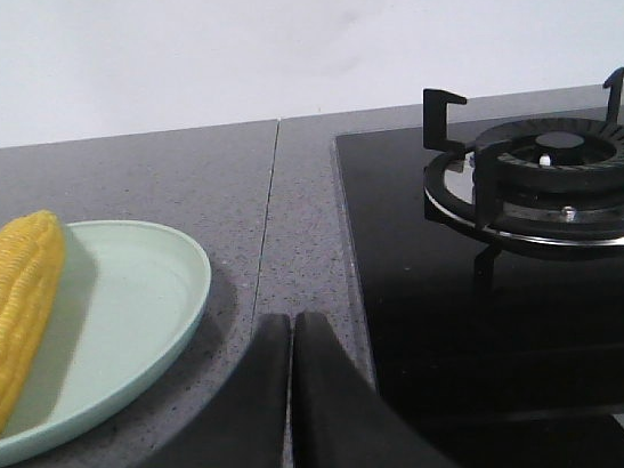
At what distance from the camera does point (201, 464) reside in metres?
0.07

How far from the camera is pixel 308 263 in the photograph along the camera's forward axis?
0.34m

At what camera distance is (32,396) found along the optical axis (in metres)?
0.25

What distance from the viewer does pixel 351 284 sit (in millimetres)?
315

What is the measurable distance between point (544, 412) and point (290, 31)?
1.626ft

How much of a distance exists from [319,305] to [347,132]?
306mm

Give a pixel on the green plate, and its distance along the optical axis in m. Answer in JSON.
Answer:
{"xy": [150, 290], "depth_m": 0.315}

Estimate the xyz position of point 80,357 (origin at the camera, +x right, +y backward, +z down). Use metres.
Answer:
(-0.112, -0.274, 0.060)

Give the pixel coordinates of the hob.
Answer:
(475, 290)

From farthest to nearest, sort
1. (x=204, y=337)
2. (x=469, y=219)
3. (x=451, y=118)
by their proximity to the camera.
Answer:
(x=451, y=118) → (x=469, y=219) → (x=204, y=337)

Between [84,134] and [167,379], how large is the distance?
0.48m

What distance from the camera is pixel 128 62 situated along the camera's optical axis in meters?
0.61

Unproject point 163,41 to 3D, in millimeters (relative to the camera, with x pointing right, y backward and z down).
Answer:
(-161, -604, -209)

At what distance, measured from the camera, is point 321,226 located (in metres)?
0.39

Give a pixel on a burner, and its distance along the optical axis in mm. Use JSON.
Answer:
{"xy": [556, 168], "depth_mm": 353}

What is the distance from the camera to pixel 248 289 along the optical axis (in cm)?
31.8

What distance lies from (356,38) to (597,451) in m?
0.50

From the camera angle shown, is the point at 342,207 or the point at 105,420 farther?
the point at 342,207

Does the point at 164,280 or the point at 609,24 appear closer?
the point at 164,280

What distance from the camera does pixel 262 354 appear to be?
0.320 feet
